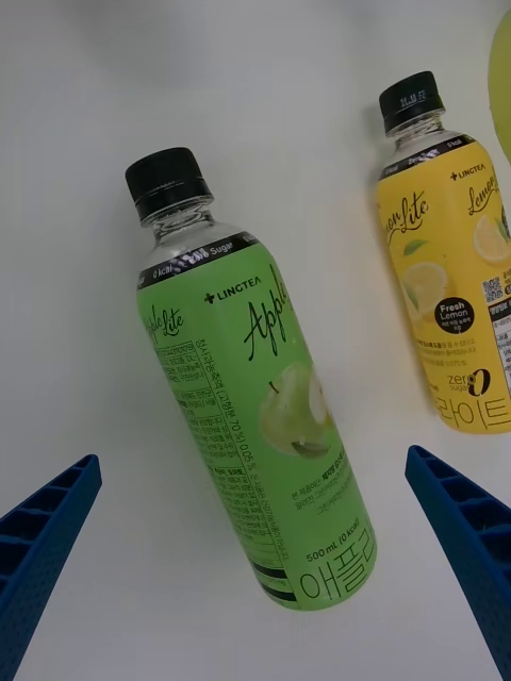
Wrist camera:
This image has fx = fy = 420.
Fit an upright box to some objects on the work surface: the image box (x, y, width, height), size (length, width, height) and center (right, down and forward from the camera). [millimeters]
1. green bottle: [126, 148, 250, 463]; [198, 54, 64]; [-10, 20, 190] mm

